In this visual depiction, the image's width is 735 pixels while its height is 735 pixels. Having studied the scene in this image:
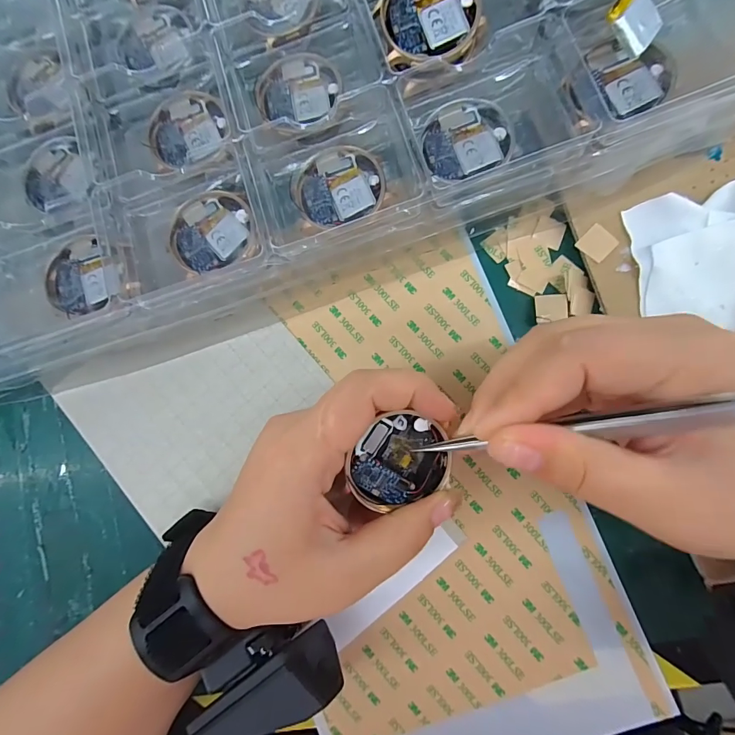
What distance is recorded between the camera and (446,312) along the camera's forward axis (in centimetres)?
21.4

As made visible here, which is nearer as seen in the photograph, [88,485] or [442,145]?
[442,145]

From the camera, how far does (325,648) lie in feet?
0.584

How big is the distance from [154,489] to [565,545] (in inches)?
8.64

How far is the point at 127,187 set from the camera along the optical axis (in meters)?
0.198

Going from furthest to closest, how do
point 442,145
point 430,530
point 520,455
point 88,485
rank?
point 88,485
point 442,145
point 430,530
point 520,455

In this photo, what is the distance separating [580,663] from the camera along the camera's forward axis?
19.6 cm

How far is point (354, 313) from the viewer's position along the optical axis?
21.8 cm

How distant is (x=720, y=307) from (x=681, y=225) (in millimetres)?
43

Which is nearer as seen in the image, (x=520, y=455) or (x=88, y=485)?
(x=520, y=455)

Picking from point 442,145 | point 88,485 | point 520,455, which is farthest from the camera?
point 88,485

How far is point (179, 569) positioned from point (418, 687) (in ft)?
0.446

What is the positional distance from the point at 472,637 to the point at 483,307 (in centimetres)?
17.0

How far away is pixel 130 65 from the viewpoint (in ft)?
0.719

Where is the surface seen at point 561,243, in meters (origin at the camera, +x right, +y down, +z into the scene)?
(0.103, -0.066, 0.211)

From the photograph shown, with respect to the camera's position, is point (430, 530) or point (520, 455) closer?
point (520, 455)

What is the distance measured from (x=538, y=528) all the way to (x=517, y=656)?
6.3 cm

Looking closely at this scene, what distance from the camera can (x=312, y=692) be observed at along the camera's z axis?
162 millimetres

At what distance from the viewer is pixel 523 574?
0.201m

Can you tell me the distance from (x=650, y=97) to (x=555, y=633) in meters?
0.256

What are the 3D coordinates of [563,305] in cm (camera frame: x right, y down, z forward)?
(10.0, -3.1, 20.1)

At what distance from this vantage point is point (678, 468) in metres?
0.120

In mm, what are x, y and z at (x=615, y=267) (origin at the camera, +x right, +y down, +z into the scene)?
(124, -50, 198)
